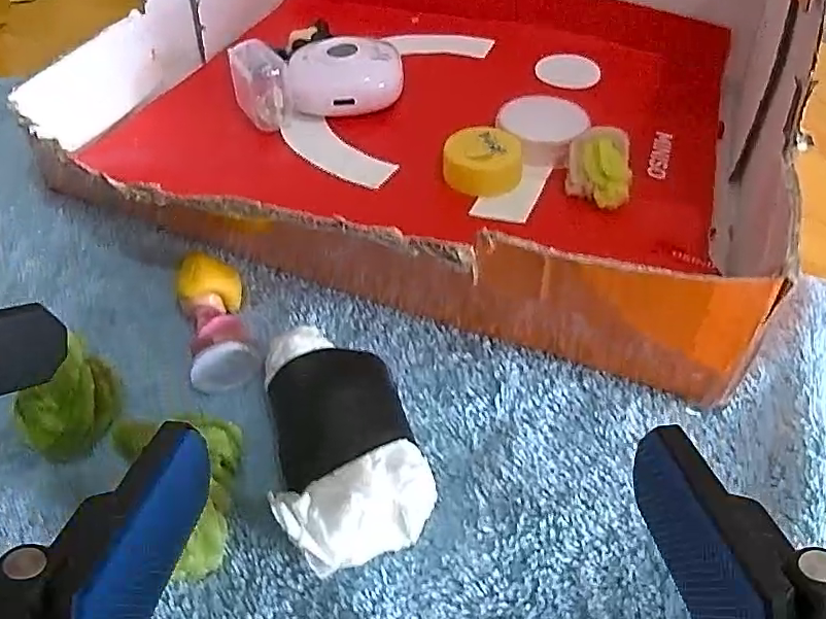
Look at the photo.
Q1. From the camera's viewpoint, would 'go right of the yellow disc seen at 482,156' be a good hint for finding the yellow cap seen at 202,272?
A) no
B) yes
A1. A) no

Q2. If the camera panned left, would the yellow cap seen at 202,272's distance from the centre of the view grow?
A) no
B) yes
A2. A) no

